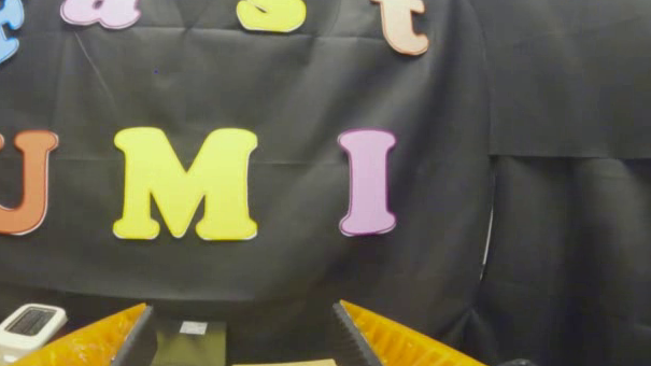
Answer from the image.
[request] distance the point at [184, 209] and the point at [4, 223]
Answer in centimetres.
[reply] approx. 50.5 centimetres
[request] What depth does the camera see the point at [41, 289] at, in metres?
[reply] approx. 0.625 metres
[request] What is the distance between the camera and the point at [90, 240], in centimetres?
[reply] approx. 68.9 centimetres
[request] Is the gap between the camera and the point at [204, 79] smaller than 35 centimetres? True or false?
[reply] false
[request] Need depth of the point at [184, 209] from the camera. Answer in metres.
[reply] approx. 0.774 metres
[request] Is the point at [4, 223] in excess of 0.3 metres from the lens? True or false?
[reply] true
